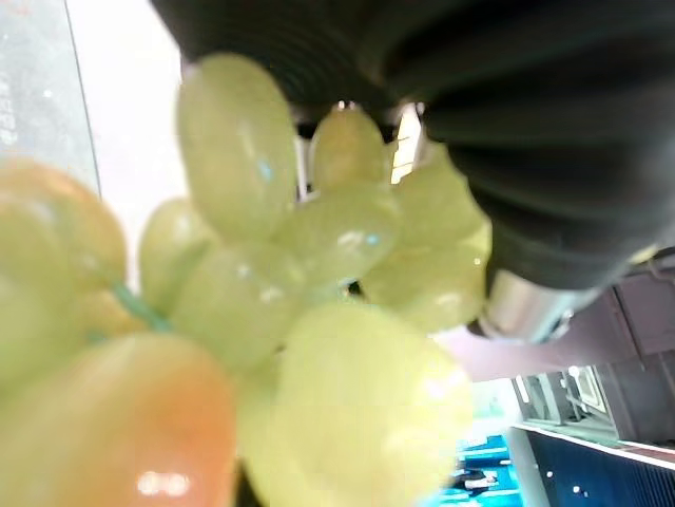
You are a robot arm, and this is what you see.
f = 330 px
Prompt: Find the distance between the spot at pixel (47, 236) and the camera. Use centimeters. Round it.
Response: 7 centimeters

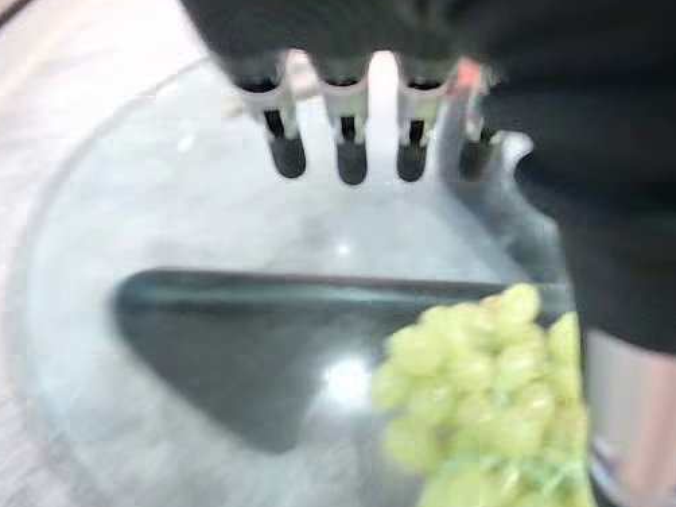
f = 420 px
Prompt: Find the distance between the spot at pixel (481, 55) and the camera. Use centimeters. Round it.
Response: 6 centimeters

